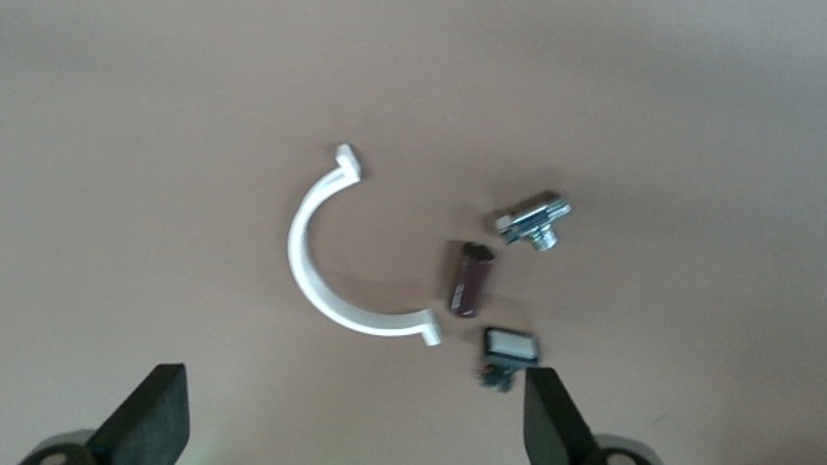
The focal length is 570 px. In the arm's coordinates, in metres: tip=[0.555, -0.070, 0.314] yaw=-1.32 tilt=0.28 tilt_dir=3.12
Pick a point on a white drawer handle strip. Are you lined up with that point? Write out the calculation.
White drawer handle strip: at (421, 322)
Where the gripper would land: (407, 121)
Offset right in the image ≈ 0.011 m
Offset up in the image ≈ -0.183 m
Image right, in the arm's axes = (cos(yaw), sin(yaw)) = (cos(-1.32), sin(-1.32)) = (0.248, -0.969)
Image up, in the arm's axes = (-sin(yaw), cos(yaw)) = (0.969, 0.248)
Move = offset right · image right + offset up · image up = 0.011 · (0.248, -0.969) + (-0.183) · (0.969, 0.248) = (-0.175, -0.056) m
New position = tip + move = (0.555, -0.070) + (-0.175, -0.056) = (0.380, -0.126) m
Distance to move = √((-0.175)² + (-0.056)²) = 0.184 m
Lined up (within 0.02 m)? 0.184 ≥ 0.02, so no
